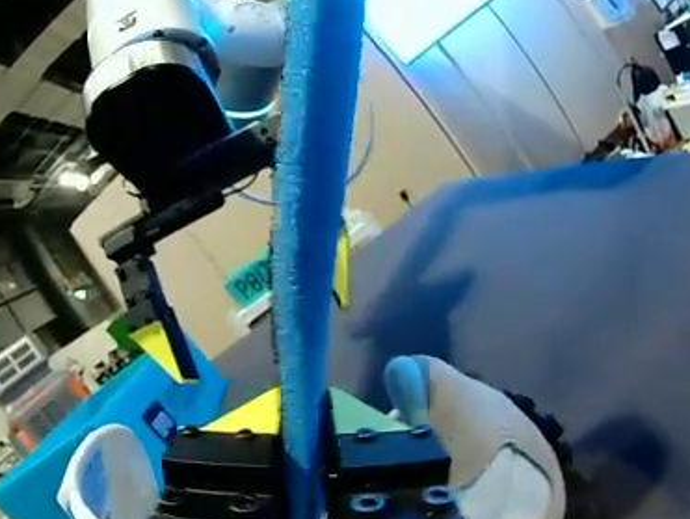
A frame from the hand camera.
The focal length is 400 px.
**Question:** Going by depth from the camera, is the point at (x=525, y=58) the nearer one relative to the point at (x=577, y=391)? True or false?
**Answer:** False.

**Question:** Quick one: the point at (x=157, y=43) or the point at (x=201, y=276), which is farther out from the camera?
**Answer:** The point at (x=201, y=276).

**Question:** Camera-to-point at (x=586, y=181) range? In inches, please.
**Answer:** ~16.2 inches.

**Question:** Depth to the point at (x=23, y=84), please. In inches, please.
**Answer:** ~165.7 inches.

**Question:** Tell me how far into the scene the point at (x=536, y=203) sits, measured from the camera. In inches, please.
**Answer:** ~18.6 inches.

